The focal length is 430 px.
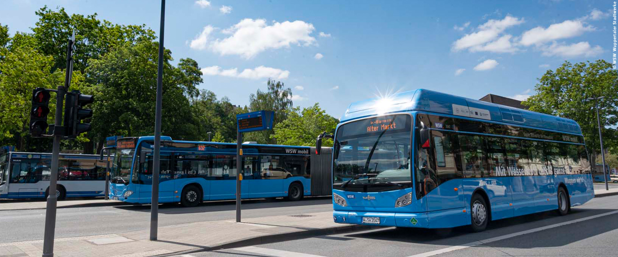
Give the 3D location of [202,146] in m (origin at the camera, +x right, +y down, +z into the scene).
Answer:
(-4.60, 0.77, 18.56)

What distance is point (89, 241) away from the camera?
364 inches

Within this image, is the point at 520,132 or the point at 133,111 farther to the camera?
the point at 133,111

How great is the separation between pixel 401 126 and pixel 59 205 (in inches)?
644

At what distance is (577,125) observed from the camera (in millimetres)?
15445

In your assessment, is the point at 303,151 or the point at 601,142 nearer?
the point at 303,151

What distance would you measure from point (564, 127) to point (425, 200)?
8562mm

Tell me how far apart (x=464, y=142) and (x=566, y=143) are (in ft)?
21.3

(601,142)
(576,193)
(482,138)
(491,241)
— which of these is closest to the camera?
(491,241)

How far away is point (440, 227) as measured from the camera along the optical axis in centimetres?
877

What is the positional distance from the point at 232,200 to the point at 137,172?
6.06m

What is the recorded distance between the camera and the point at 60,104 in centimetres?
712

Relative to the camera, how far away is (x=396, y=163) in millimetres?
9008

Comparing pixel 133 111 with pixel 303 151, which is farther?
pixel 133 111

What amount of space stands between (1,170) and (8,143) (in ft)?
46.1

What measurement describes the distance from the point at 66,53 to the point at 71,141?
27.6 feet

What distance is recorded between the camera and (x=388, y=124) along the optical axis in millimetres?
9422

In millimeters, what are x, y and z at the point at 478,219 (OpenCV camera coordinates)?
(3941, 2126, 9969)

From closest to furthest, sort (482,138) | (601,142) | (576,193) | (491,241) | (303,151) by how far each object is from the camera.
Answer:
(491,241) < (482,138) < (576,193) < (303,151) < (601,142)

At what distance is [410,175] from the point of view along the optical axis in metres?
8.70

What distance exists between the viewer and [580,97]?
4628 centimetres

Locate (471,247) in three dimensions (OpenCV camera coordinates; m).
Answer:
(3.05, 2.23, 8.04)

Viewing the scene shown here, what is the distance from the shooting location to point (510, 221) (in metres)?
12.2
